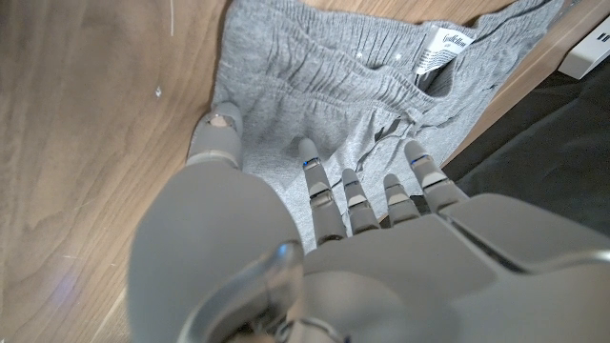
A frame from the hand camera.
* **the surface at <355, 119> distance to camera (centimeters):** 21.8
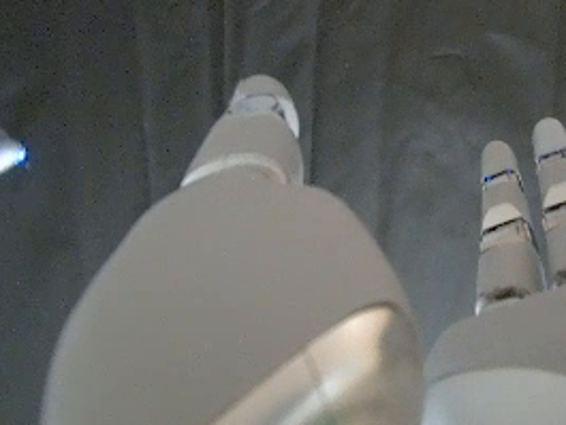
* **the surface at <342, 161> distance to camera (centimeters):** 59.4
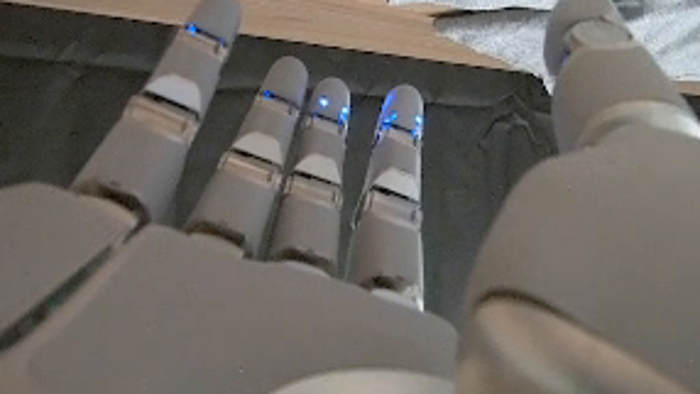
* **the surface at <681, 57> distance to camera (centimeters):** 48.3
